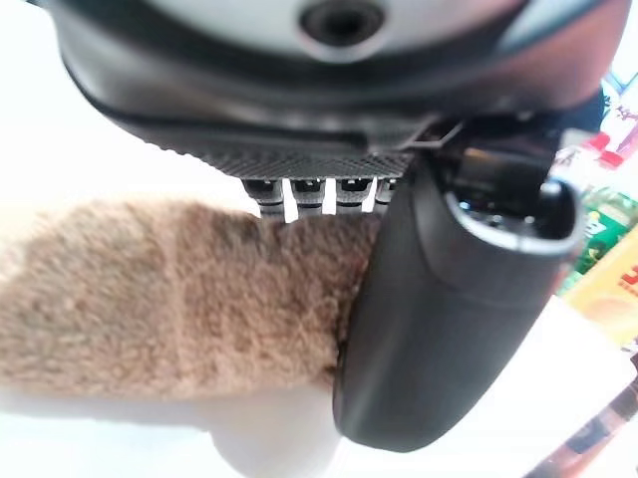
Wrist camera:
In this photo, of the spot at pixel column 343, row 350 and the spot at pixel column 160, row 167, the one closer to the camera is the spot at pixel column 343, row 350.
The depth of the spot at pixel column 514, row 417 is 13.8 cm.
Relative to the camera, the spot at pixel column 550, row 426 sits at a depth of 14.1 cm.
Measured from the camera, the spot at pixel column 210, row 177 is 17.9 cm away.
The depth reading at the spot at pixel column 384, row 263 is 6.9 cm.
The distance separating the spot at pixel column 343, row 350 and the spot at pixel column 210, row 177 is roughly 13.7 cm.
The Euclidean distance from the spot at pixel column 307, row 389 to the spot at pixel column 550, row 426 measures 12.1 cm.
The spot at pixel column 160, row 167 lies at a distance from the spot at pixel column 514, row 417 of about 21.8 cm.
